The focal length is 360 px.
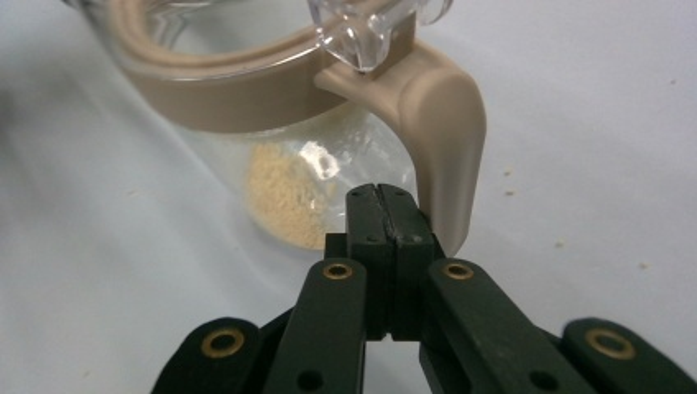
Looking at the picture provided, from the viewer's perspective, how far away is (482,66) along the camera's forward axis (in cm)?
18.7

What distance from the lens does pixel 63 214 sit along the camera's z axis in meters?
0.19

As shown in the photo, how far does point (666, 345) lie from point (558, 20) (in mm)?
166

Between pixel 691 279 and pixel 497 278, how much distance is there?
0.204 feet

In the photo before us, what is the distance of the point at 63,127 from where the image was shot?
227mm

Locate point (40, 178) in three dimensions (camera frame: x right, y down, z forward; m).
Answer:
(-0.179, -0.012, 0.207)

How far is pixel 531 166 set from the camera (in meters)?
0.15

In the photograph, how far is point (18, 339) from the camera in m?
0.16

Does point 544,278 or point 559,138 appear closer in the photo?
point 544,278

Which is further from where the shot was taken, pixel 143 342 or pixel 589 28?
pixel 589 28

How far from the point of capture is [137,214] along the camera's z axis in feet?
0.59

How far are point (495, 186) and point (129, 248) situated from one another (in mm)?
171

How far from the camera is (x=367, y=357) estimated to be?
0.418 feet

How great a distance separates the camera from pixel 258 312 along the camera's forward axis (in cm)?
14.3

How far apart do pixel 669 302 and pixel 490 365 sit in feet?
0.37

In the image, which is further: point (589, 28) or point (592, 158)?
point (589, 28)

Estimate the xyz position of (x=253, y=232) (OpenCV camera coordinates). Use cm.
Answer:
(-4.2, 1.6, 16.2)
